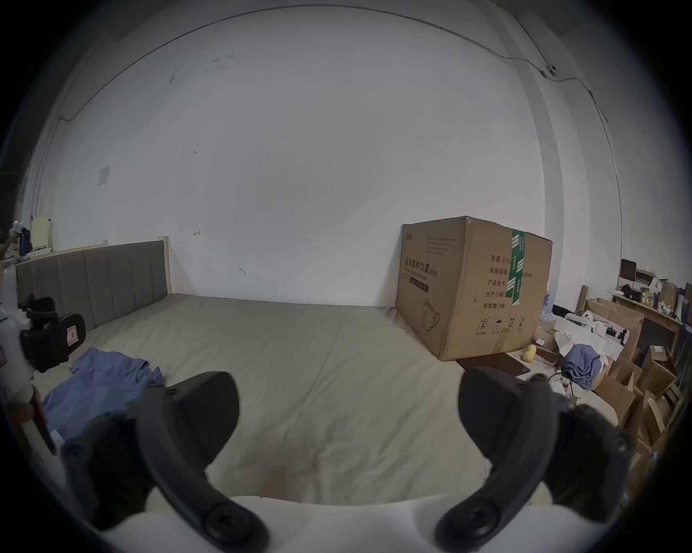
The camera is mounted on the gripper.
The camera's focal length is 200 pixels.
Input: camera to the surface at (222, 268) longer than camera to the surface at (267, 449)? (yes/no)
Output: Yes.
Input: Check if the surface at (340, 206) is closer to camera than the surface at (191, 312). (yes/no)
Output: No.
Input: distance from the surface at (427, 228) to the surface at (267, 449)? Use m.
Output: Around 0.912m.
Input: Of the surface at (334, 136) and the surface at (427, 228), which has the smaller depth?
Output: The surface at (427, 228).
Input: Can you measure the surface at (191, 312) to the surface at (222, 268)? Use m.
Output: Around 0.368m.
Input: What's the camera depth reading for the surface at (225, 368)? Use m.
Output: Around 0.490m.
